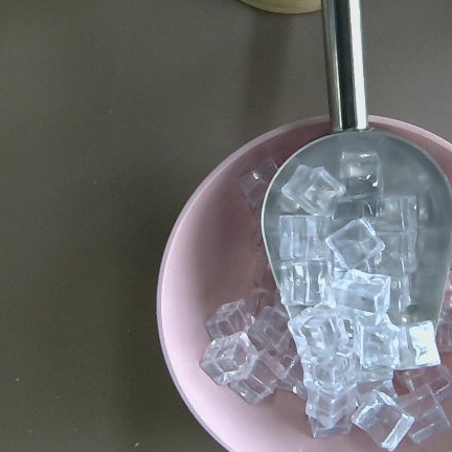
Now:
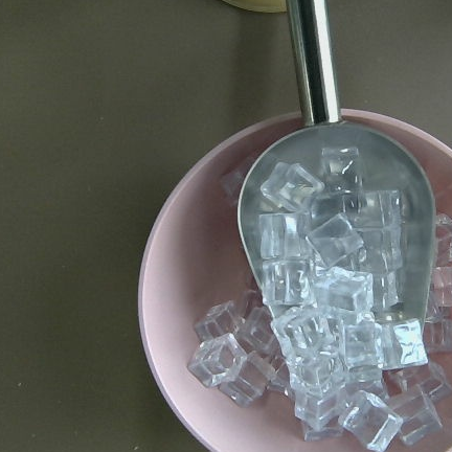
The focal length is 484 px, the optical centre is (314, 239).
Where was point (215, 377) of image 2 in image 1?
[226, 374]
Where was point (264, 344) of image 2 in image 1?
[274, 343]
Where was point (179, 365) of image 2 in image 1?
[192, 363]
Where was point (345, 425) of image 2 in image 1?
[358, 423]
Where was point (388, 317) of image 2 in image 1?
[404, 319]
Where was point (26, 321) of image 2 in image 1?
[27, 315]
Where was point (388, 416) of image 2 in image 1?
[402, 415]
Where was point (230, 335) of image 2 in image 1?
[243, 333]
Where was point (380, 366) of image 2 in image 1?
[392, 366]
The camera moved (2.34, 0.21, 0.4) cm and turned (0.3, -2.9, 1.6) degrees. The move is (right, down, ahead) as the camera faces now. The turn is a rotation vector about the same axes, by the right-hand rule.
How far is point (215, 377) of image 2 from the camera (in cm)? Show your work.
In image 1: (226, 374)
Lens distortion: small
Without the rotation = (226, 374) rotated by (-0.3, 2.9, -1.6) degrees = (255, 378)
Disparity in x = 255 - 215 = 40 px
Pixels from centre = 255 - 314 = -59 px
Depth = (focal length * move right - pixels from centre * move ahead) / disparity = (484 * 2.34 - (-59) * 0.4) / 40 = (1132.56 - (-23.6)) / 40 = 1156.16 / 40 = 28.9 cm
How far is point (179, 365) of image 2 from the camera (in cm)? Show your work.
In image 1: (192, 363)
Lens distortion: small
Without the rotation = (192, 363) rotated by (-0.3, 2.9, -1.6) degrees = (221, 367)
Disparity in x = 221 - 179 = 42 px
Pixels from centre = 221 - 314 = -93 px
Depth = (focal length * move right - pixels from centre * move ahead) / disparity = (484 * 2.34 - (-93) * 0.4) / 42 = (1132.56 - (-37.2)) / 42 = 1169.76 / 42 = 27.9 cm
